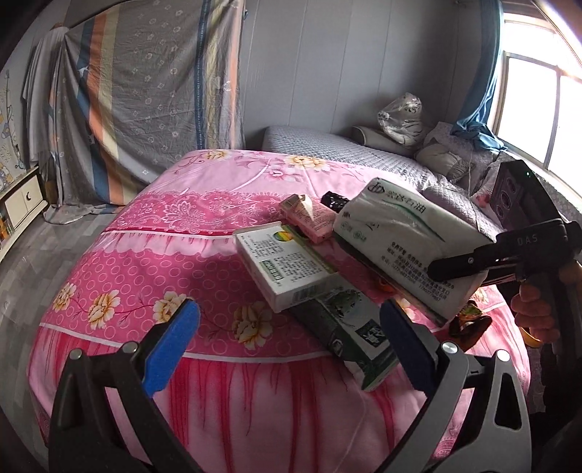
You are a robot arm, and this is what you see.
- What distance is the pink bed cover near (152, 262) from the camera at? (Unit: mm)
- 244mm
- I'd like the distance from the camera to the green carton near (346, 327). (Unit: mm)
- 179mm
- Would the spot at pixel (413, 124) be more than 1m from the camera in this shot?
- yes
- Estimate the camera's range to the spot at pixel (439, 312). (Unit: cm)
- 15.2cm
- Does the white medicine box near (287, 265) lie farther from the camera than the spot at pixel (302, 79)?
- no
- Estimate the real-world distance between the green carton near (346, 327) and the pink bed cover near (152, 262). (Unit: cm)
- 23.6cm
